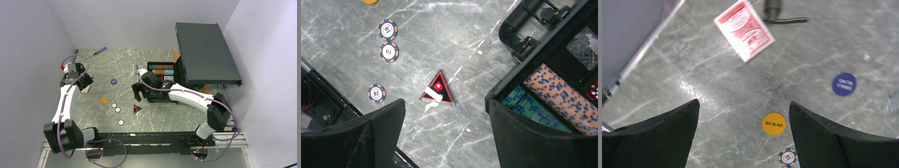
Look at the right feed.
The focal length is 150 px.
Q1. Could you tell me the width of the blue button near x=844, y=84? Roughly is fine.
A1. 50 millimetres.

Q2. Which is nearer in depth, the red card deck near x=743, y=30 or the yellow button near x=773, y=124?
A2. The red card deck.

